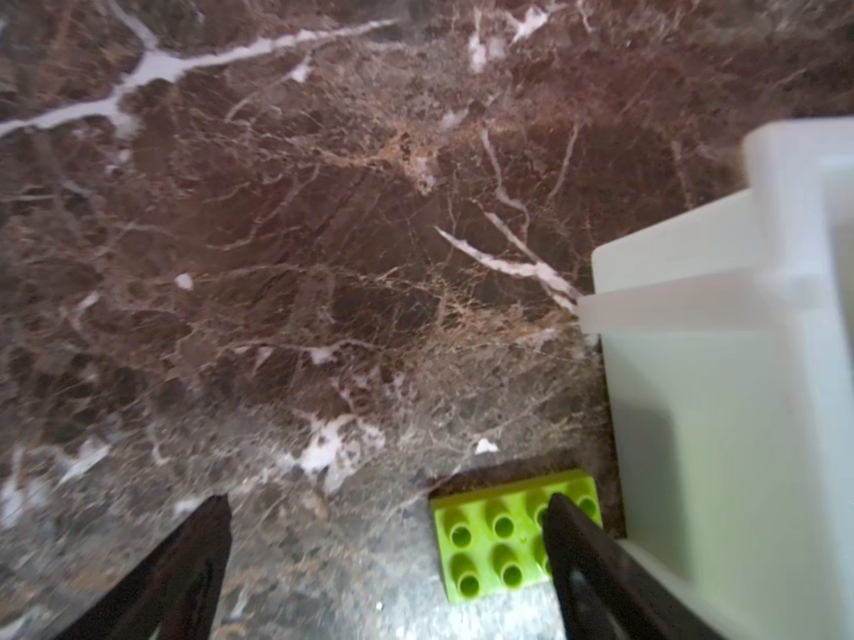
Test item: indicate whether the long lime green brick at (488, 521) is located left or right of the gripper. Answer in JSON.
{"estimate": "right"}

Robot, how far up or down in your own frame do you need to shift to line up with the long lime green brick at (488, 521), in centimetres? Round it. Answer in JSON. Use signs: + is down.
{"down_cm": 4}

